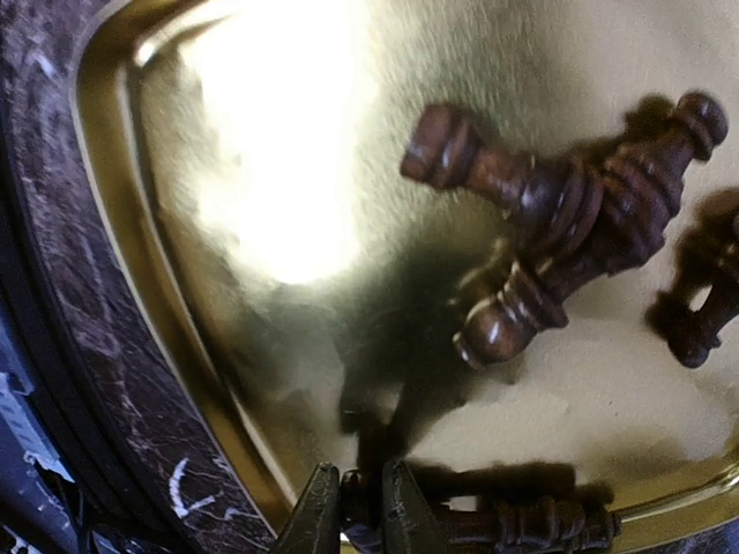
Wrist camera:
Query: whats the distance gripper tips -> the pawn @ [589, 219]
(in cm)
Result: Approx. 8.1 centimeters.
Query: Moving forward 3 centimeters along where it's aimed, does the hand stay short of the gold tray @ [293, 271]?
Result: Nope.
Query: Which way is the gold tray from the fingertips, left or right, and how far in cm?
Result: 1.4 centimeters to the left.
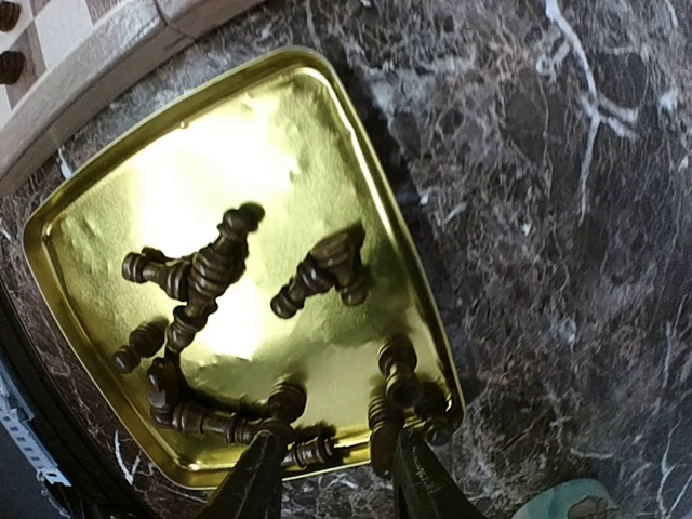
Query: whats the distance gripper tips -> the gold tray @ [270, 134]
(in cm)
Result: Approx. 10.9 centimeters.
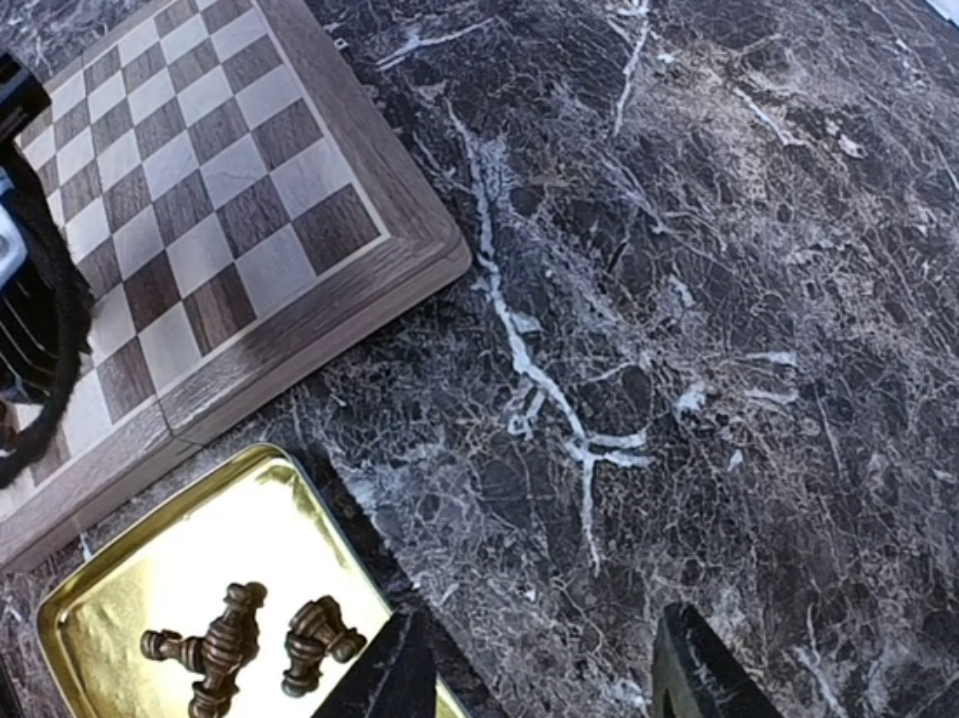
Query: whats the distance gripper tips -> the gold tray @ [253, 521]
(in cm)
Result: Approx. 17.6 centimeters.
